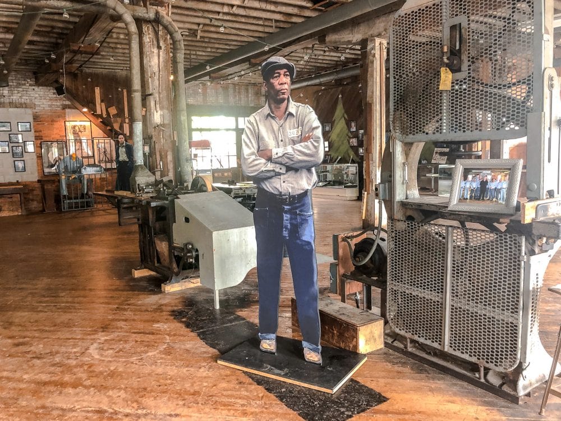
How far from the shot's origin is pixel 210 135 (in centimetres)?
1584

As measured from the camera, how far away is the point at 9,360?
3172 mm

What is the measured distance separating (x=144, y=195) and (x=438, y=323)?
11.2ft

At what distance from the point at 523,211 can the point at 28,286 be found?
483 cm

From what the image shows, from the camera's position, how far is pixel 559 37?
23.4ft

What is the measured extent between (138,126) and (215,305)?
2.66 metres

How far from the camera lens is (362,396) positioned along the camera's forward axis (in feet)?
8.43

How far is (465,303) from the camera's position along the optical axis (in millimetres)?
2691

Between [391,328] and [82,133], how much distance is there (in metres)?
11.7

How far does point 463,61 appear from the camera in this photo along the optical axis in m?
2.60

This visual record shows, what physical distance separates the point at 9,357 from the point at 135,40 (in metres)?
3.85

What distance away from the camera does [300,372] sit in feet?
9.19

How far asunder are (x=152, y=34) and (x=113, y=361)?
427 centimetres

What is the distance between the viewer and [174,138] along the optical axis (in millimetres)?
6059

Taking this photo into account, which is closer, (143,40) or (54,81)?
(143,40)

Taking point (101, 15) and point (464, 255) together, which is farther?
point (101, 15)

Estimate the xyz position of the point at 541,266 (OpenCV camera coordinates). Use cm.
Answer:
(136, 29, 243)

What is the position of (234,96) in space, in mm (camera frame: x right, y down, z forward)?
(-1552, -3875, 15812)

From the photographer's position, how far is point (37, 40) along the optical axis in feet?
29.6

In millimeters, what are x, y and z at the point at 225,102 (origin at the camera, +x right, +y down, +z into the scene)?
(-1840, -3633, 15672)

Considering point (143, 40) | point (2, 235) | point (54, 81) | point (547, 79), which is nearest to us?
point (547, 79)

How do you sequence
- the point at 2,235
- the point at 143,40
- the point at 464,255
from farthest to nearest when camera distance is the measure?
the point at 2,235
the point at 143,40
the point at 464,255

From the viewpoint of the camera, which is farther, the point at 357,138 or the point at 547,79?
the point at 357,138
